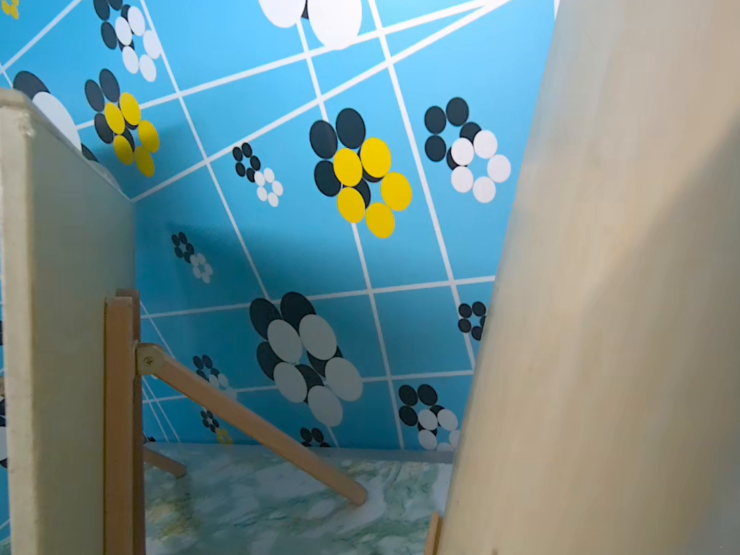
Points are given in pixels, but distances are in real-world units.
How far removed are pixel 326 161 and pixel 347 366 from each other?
21.4cm

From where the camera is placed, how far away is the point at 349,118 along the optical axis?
16.91 inches

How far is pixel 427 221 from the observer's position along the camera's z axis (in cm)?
41.7

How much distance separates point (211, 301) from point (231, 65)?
0.273m

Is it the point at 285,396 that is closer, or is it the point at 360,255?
the point at 360,255

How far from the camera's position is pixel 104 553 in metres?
0.274

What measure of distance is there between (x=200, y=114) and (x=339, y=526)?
16.44 inches

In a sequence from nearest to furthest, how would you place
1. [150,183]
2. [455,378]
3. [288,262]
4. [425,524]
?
[425,524] < [455,378] < [288,262] < [150,183]

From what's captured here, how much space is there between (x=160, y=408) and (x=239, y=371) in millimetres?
187

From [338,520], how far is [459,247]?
26.3cm

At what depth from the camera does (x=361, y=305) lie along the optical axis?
49.2cm

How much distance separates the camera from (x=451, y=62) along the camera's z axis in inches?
14.29

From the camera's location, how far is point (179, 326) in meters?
0.682

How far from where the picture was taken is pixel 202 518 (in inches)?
20.09

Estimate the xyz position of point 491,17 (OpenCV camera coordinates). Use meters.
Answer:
(0.091, -0.175, 0.338)

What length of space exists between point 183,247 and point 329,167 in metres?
0.257

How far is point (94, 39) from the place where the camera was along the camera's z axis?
1.884 feet

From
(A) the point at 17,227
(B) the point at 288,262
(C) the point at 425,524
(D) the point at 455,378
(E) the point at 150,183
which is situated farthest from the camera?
(E) the point at 150,183

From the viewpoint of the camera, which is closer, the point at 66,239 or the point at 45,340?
the point at 45,340

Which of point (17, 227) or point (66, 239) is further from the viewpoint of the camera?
point (66, 239)

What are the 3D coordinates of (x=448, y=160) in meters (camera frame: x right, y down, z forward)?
(0.070, -0.092, 0.388)

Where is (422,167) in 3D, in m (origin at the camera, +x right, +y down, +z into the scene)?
(0.050, -0.088, 0.404)

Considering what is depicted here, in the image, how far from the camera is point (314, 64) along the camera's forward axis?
0.431 meters
